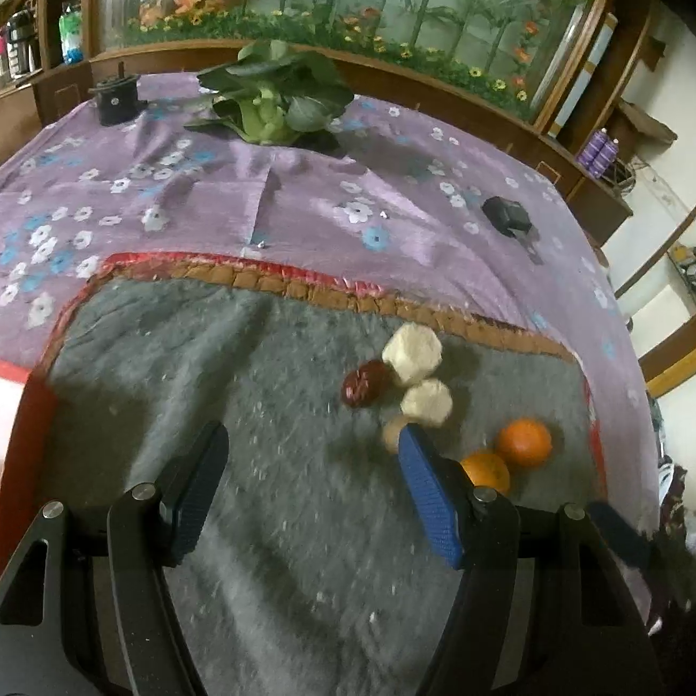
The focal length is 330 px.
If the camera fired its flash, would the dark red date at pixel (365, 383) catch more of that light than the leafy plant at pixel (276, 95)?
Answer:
yes
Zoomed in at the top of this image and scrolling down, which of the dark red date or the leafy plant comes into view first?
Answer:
the leafy plant
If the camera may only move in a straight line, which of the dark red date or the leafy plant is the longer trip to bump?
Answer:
the leafy plant
